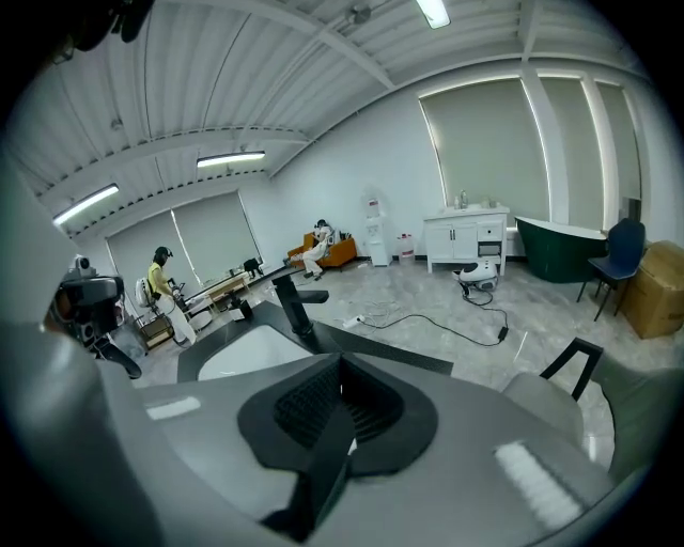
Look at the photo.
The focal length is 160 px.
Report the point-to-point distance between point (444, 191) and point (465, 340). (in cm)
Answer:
216 cm.
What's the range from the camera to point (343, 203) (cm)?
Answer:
326 cm.
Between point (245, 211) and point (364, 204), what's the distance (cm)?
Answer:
344 cm.
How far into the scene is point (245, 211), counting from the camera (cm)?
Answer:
402 cm.
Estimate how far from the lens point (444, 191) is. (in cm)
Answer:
208 cm.
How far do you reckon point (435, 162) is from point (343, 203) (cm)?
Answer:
191 cm.
